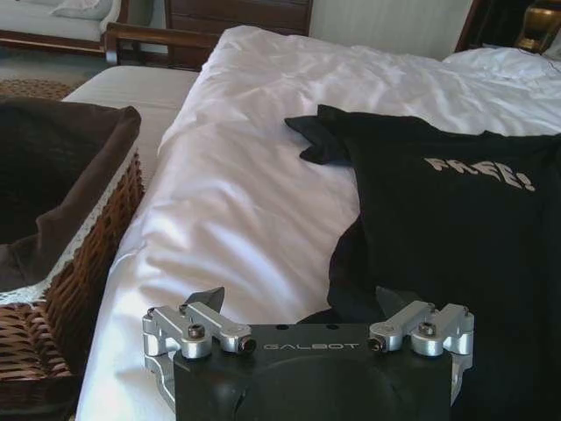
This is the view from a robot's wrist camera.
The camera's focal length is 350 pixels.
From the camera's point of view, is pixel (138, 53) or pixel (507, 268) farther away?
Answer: pixel (138, 53)
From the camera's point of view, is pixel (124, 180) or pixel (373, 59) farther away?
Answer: pixel (373, 59)
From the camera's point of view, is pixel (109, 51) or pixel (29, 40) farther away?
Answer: pixel (29, 40)
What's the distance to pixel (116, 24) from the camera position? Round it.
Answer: about 5 feet
